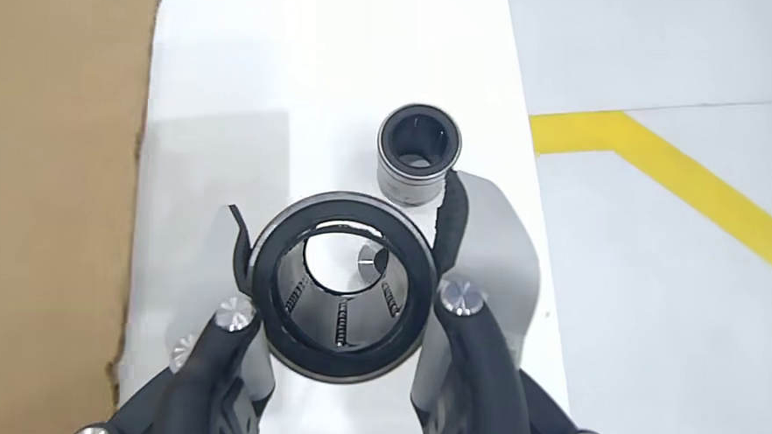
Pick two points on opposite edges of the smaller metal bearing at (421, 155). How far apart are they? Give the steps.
Physical size: about 4.9 cm
Edge pixels: (377, 155), (458, 155)
Apparent size = 458 - 377 = 81 px
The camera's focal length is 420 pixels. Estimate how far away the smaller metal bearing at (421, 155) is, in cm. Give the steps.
Depth = focal length * physical size / apparent size = 420 * 4.9 / 81 = 25.4 cm
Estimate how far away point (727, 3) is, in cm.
100.3
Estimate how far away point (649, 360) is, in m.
0.814
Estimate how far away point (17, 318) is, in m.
0.145
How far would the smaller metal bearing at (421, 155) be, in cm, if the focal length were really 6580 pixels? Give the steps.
Depth = focal length * physical size / apparent size = 6580 * 4.9 / 81 = 398.0 cm
